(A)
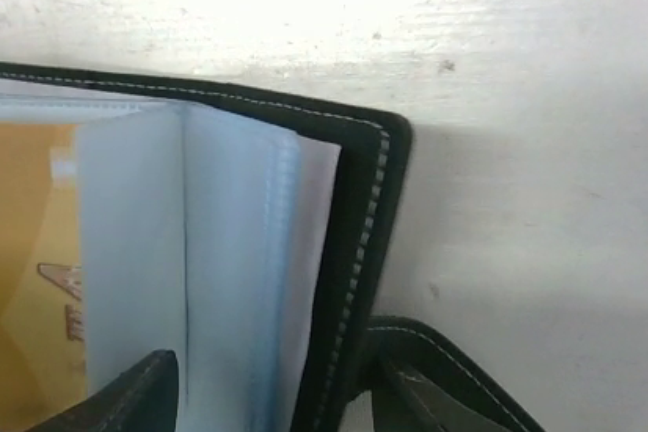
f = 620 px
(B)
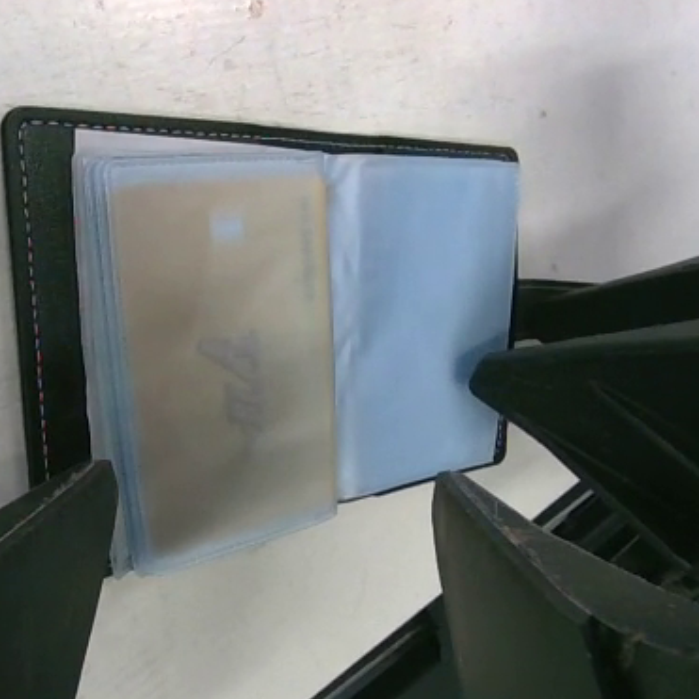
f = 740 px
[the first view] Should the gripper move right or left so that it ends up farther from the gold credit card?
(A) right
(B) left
(A)
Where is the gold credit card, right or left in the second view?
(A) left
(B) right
(A)
